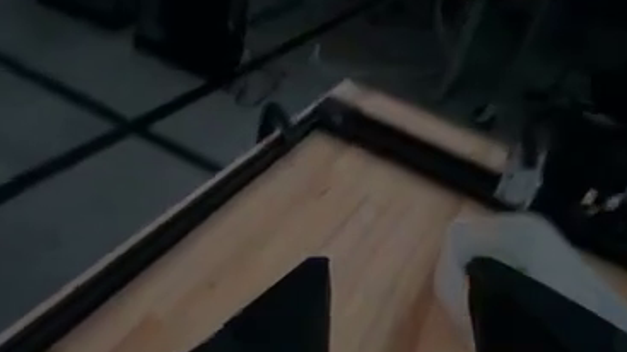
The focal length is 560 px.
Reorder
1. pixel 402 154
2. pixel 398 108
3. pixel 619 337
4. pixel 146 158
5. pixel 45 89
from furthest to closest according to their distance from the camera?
pixel 45 89
pixel 146 158
pixel 398 108
pixel 402 154
pixel 619 337

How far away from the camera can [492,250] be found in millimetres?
644

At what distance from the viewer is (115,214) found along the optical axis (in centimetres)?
188.4

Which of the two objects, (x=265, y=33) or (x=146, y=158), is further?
(x=265, y=33)

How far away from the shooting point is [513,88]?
3.308 metres

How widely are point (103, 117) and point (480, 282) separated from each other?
7.924 ft

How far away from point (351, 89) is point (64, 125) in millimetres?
1633

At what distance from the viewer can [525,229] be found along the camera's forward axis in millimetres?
636

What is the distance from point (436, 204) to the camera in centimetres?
75.9

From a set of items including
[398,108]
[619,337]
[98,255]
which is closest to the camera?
[619,337]

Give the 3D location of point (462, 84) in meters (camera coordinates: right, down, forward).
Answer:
(0.867, -0.532, 3.186)

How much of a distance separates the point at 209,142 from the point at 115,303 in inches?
72.07

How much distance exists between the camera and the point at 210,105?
257.2 centimetres

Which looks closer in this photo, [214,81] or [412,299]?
[412,299]

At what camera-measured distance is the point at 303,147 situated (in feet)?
2.662

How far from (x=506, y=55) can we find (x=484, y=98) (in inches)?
18.74

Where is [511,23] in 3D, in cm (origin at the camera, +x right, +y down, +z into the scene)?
(122.5, -94.6, 335.7)

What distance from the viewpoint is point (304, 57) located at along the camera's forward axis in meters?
3.190

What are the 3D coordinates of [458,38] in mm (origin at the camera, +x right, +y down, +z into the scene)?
(847, -801, 3189)

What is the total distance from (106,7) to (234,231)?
2.698 metres

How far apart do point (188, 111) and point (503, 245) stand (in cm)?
203.5

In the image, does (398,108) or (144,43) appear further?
(144,43)

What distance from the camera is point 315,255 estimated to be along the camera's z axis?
0.634 meters
